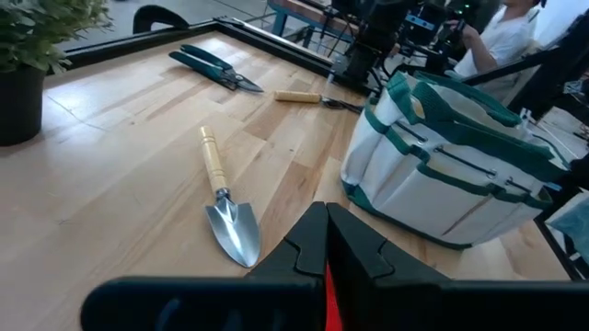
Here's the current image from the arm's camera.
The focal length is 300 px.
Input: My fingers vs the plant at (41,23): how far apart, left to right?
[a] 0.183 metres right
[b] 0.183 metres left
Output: b
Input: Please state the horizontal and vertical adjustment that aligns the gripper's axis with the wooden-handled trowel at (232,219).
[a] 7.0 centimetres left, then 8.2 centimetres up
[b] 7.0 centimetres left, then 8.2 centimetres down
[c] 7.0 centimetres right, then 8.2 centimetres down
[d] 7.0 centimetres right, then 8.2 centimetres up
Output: b
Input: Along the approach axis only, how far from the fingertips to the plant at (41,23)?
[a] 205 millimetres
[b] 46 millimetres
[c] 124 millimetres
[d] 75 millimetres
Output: c
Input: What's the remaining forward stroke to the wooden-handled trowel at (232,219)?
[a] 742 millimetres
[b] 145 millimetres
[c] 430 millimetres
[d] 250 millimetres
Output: b
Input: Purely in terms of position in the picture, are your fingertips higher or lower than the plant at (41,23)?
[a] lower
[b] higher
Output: a
